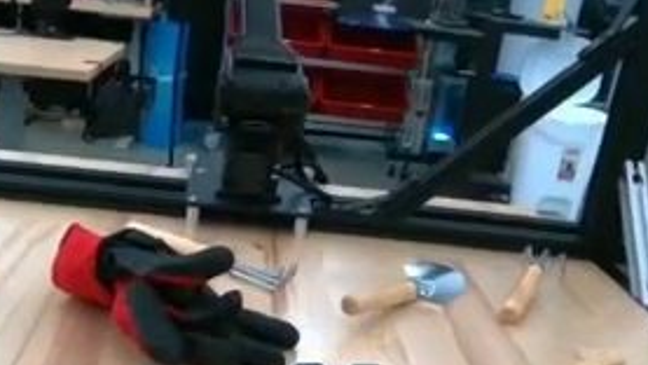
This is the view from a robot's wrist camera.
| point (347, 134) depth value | 190 inches |
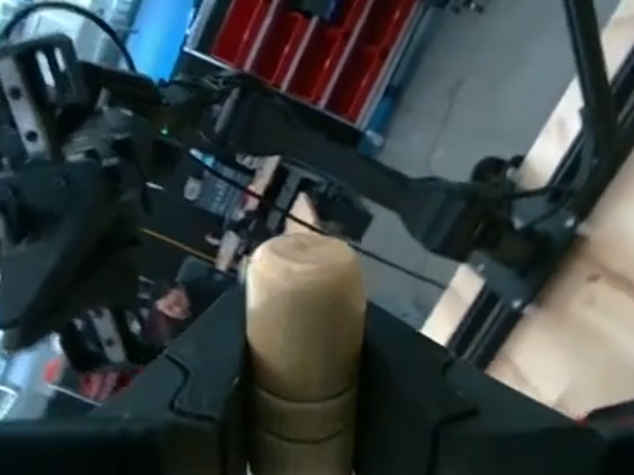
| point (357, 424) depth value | 3 inches |
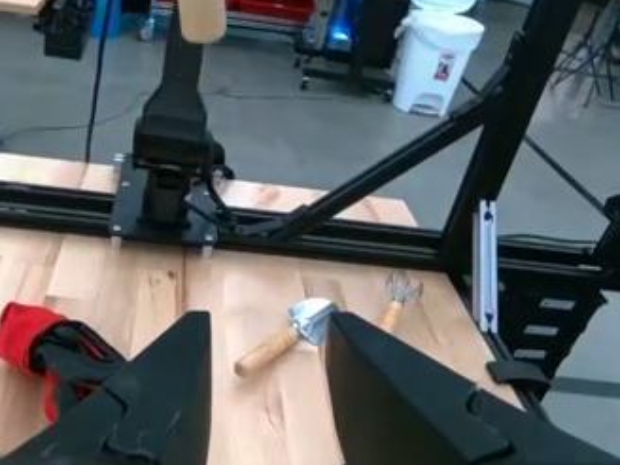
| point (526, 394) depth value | 25 inches |
